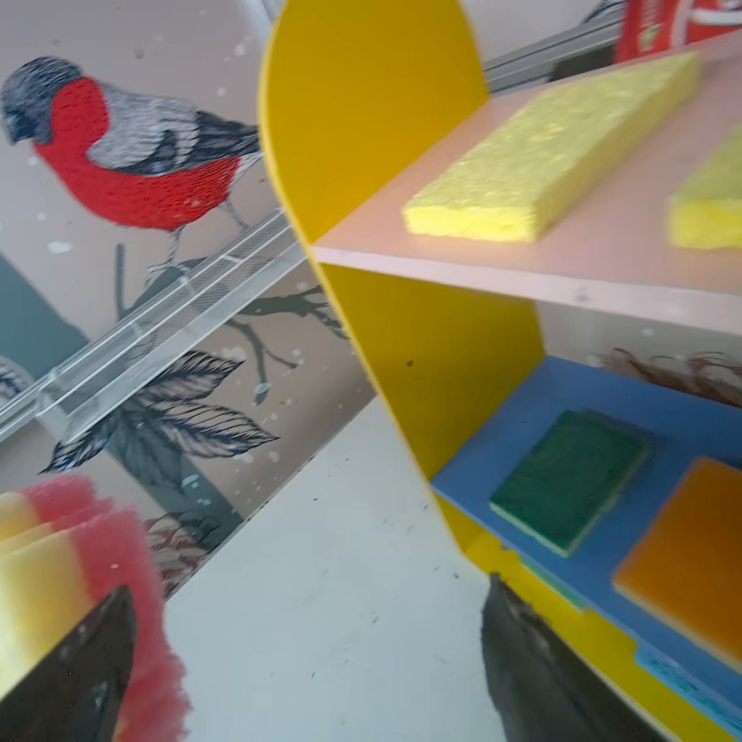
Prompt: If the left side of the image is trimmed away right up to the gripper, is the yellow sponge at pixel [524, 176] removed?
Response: no

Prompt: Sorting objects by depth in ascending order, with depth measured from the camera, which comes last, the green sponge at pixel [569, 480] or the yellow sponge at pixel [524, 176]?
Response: the green sponge

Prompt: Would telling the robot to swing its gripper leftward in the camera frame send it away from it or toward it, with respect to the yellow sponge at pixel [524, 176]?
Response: away from it

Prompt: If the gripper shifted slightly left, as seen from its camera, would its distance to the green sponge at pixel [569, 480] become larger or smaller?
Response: larger

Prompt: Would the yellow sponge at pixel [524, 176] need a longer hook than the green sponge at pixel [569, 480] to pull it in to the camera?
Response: no

